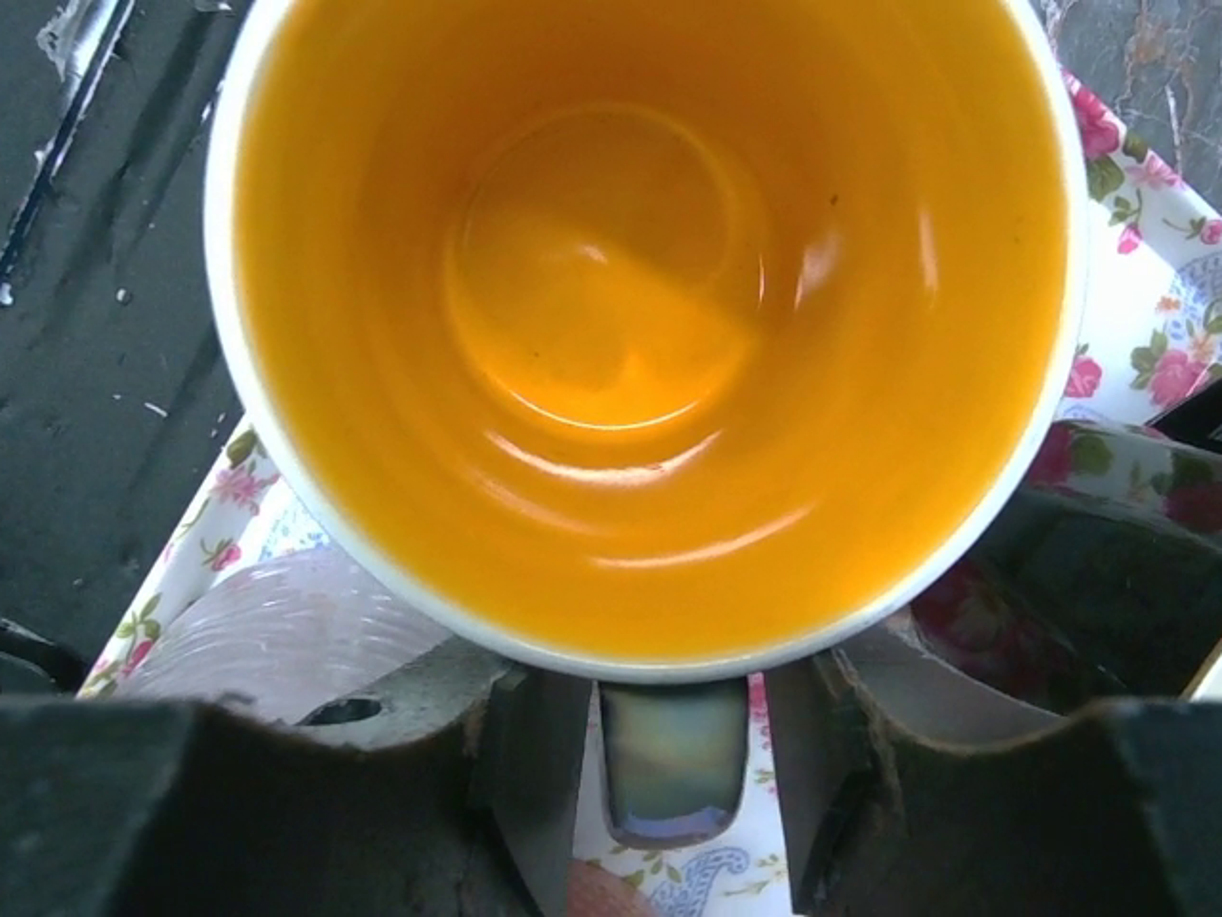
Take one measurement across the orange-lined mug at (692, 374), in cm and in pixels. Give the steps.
Actual size ≈ 8.3 cm
Edges: (233, 374), (1064, 374)
Size in the image = 1064 - 233 = 831 px
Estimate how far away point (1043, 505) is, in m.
0.17
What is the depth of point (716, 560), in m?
0.10
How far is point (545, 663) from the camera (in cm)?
8.4
